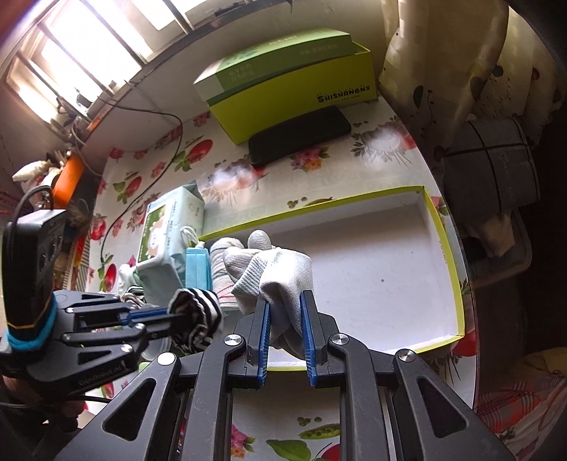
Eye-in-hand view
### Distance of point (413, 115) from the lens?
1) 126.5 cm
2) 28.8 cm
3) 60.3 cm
2

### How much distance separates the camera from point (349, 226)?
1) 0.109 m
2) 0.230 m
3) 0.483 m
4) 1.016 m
2

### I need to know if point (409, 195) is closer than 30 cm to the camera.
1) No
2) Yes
2

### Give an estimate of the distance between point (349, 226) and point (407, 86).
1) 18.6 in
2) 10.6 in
2

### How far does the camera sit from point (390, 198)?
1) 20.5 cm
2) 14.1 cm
1

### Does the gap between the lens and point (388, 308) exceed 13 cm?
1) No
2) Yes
2

